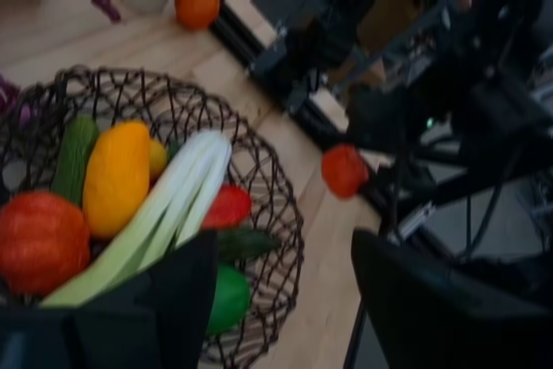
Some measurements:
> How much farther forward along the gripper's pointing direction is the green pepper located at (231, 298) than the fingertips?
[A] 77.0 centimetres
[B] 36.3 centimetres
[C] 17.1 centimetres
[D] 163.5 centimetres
[C]
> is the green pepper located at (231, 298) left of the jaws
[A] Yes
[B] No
[A]
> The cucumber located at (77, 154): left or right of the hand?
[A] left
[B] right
[A]
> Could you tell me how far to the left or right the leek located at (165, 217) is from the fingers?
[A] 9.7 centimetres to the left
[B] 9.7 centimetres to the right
[A]
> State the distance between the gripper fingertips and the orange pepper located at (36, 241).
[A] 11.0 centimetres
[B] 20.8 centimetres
[B]
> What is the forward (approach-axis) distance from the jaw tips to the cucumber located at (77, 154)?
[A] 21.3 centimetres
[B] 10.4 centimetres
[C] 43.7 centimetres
[A]
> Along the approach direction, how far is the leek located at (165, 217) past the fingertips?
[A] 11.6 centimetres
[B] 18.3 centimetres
[B]
